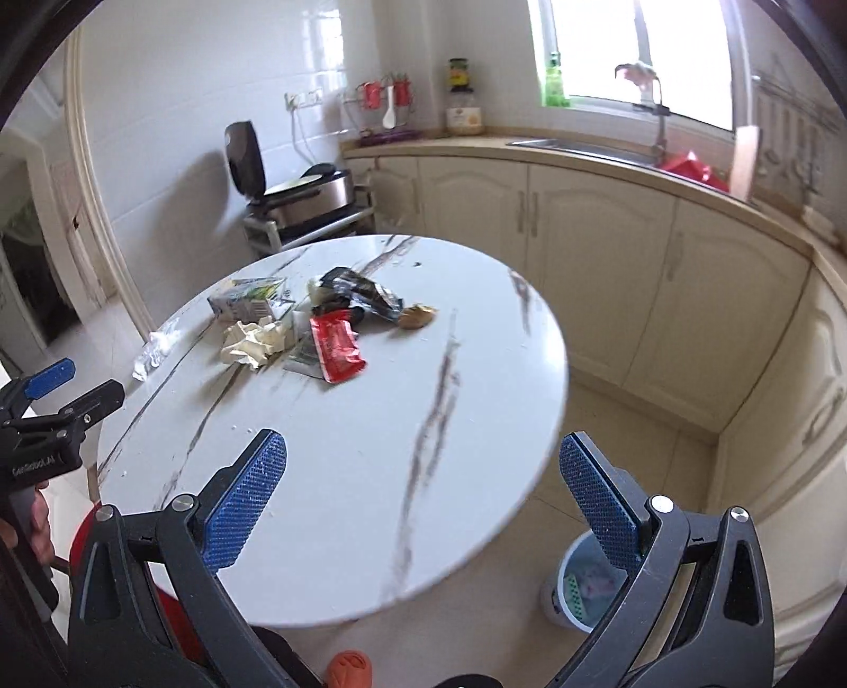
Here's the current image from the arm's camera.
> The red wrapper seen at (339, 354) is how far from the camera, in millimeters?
~280mm
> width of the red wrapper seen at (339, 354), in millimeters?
~36mm
